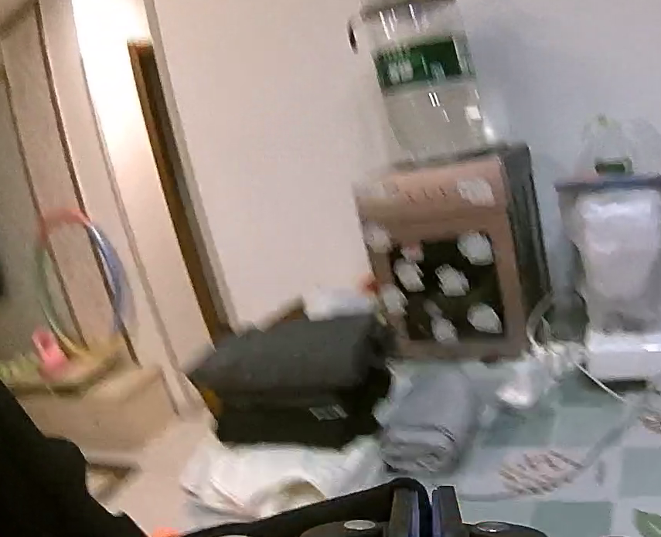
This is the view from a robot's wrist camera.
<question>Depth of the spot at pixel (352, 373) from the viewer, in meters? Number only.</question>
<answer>0.695</answer>
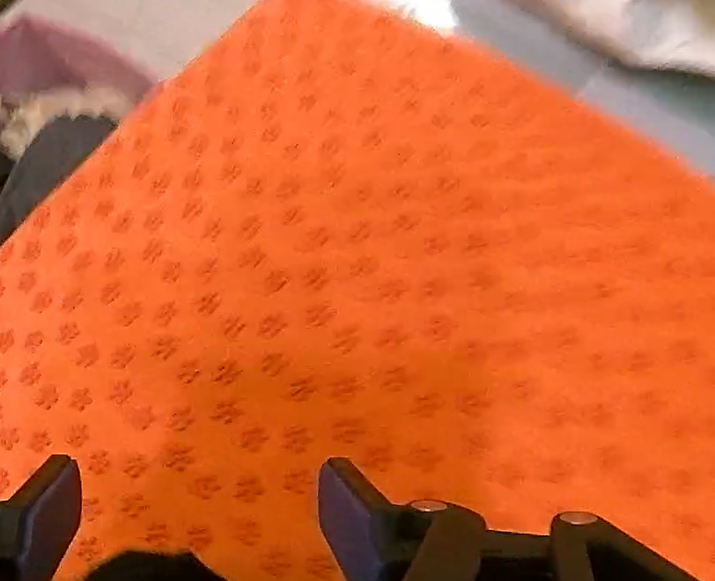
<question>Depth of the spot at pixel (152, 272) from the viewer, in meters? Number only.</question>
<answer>0.331</answer>
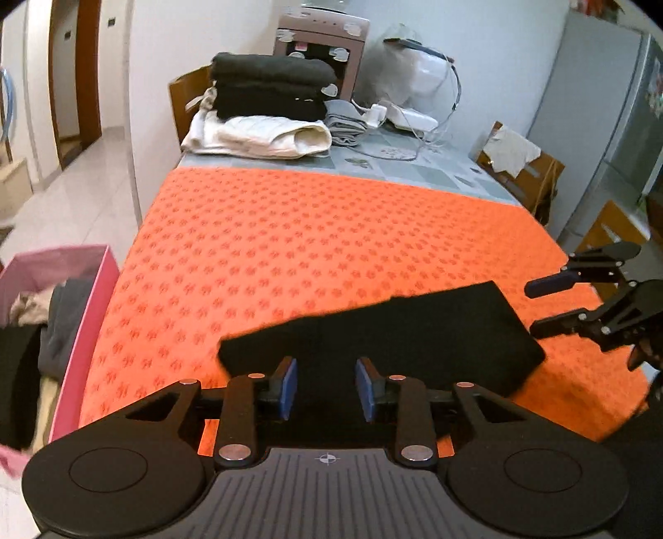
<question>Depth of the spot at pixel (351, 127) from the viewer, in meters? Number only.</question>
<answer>0.630</answer>
